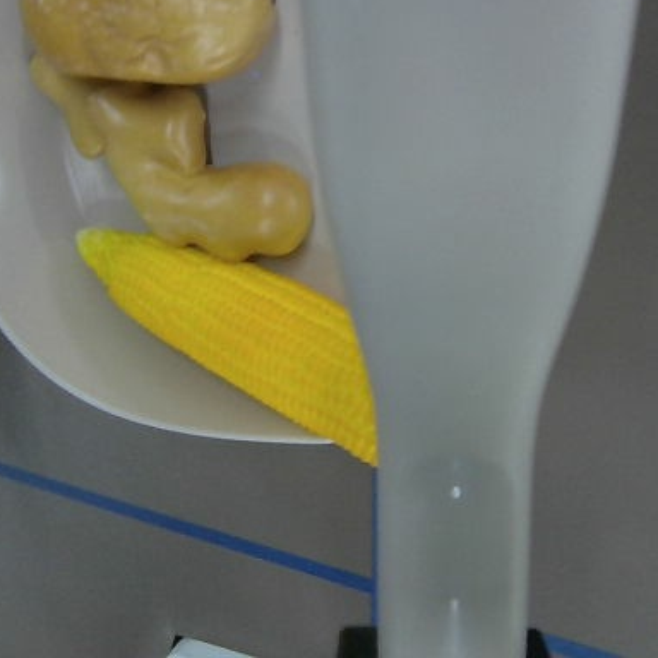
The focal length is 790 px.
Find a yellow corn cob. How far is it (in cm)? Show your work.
Position in the image: (247, 323)
Opposite edges: (213, 371), (272, 272)
Size in pixels = √((272 - 213)² + (371 - 272)²) = 115 px
Actual size ≈ 4.7 cm
Distance from the camera = focal length × actual size / size in pixels = 790 × 4.7 / 115 = 32.3 cm
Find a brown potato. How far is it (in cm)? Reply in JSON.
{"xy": [129, 2], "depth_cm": 29.0}
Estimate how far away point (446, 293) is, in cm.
14.2
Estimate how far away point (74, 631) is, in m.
0.515
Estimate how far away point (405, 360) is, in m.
0.148
